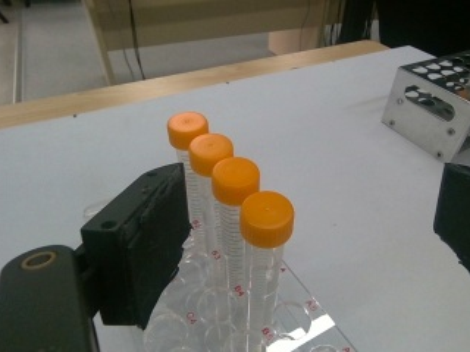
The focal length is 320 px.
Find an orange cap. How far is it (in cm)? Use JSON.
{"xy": [266, 210], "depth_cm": 12.1}
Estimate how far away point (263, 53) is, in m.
2.317
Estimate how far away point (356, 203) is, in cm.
29.7
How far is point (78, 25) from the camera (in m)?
2.567
